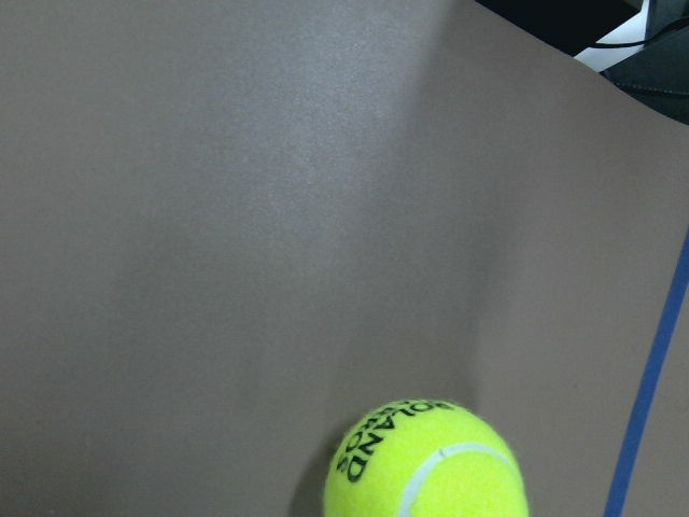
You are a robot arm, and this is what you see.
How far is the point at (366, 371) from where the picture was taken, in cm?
21.1 cm.

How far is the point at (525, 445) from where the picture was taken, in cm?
22.4 cm.

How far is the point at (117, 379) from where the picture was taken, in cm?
18.5 cm.

